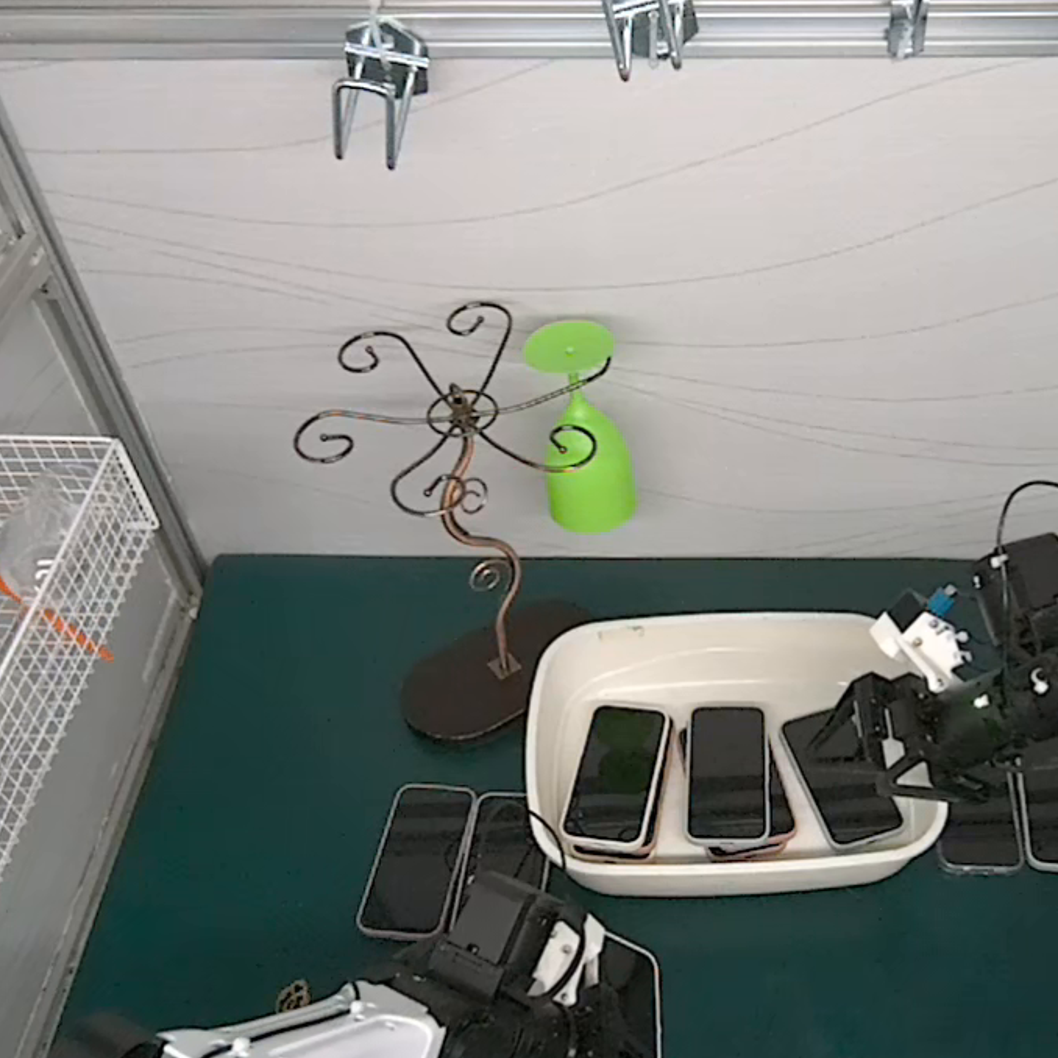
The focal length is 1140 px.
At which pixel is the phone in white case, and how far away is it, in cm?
(966, 843), 101.2 cm
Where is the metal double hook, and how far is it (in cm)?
(378, 52), 79.9 cm
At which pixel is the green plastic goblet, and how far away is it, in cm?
(592, 478), 101.7 cm
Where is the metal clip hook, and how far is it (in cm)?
(651, 10), 78.5 cm
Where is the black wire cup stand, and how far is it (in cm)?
(472, 409), 91.7 cm
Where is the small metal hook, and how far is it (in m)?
(907, 16), 0.804 m
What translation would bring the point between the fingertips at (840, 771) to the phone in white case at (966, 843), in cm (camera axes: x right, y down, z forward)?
13.0, 7.5, 14.0
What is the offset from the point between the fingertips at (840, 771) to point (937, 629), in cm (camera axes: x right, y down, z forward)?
6.7, -10.7, -3.4
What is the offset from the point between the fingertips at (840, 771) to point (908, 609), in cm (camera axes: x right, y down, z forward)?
4.7, -12.2, -2.7
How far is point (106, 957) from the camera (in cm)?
98.2
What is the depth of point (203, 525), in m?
1.22
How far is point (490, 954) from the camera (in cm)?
72.6
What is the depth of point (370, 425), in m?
0.92
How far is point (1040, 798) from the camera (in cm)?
105.1
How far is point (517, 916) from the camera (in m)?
0.73
